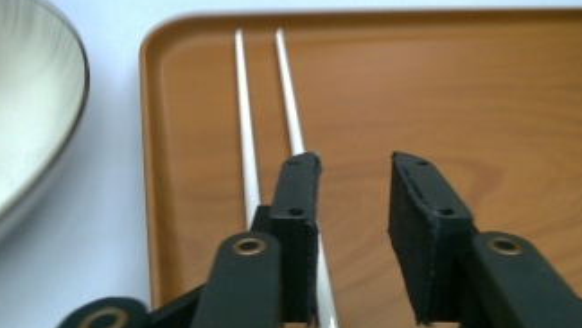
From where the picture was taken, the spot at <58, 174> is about 159 millimeters away.
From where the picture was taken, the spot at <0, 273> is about 134 millimeters away.
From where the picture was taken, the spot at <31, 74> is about 177 millimeters away.
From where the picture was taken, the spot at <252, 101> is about 194 millimeters away.
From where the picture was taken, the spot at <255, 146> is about 176 millimeters away.
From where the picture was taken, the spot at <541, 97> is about 225 millimeters away.
